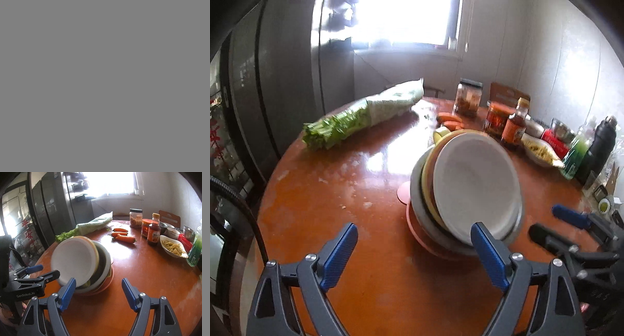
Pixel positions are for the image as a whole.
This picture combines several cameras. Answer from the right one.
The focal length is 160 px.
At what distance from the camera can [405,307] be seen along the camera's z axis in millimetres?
128

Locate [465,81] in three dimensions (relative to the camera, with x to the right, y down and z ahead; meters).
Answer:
(0.185, -0.366, 0.479)

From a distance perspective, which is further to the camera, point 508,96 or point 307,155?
point 508,96

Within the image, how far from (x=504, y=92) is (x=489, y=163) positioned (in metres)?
1.294

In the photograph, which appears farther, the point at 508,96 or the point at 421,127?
the point at 508,96

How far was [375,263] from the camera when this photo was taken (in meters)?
0.162

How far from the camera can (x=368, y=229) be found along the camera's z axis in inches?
7.65

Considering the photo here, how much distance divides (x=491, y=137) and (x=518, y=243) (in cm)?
35.1

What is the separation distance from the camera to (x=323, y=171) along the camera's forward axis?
0.860ft

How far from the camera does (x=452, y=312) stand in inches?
4.92

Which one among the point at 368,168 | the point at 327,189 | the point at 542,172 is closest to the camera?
the point at 327,189

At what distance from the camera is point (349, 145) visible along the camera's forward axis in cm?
32.7

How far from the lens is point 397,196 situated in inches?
9.45

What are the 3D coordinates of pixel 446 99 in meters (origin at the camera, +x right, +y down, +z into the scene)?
(0.282, -0.734, 1.280)

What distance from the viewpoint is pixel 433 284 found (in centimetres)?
15.0

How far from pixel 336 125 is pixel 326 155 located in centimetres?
6.7

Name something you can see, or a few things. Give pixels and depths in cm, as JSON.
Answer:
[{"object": "round red-brown wooden table", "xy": [370, 297], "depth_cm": 13.2}]

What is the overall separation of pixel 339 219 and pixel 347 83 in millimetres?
1201
